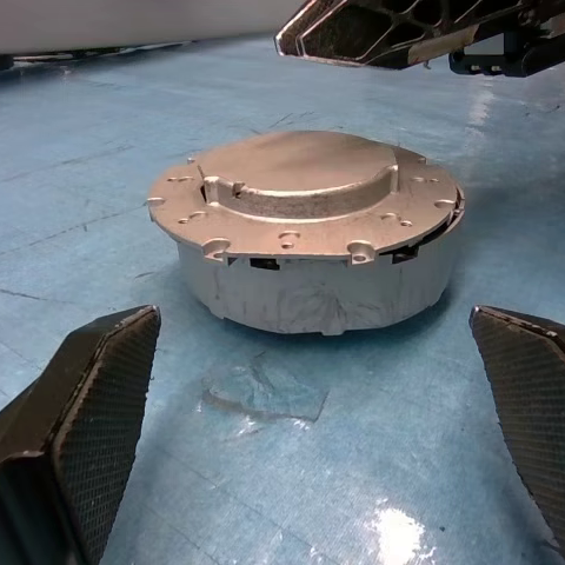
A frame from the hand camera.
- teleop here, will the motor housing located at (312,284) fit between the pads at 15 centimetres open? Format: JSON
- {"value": true}
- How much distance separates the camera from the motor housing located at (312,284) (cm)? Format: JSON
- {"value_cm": 11.9}
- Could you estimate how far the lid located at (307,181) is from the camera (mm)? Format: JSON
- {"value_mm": 133}
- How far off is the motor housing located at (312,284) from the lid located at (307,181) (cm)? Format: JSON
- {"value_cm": 3.2}
